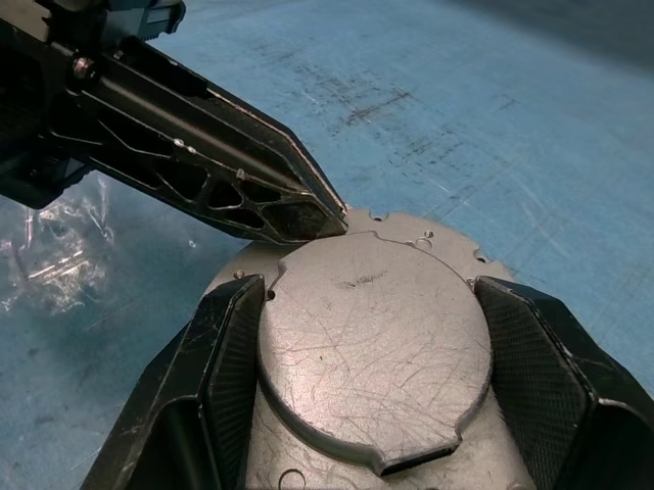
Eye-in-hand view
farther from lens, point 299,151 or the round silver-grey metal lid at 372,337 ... Point 299,151.
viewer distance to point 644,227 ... 19.5 cm.
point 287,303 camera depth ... 9.6 cm.
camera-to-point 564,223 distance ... 19.0 cm.
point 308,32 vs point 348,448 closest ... Point 348,448.
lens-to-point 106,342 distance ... 14.1 cm.
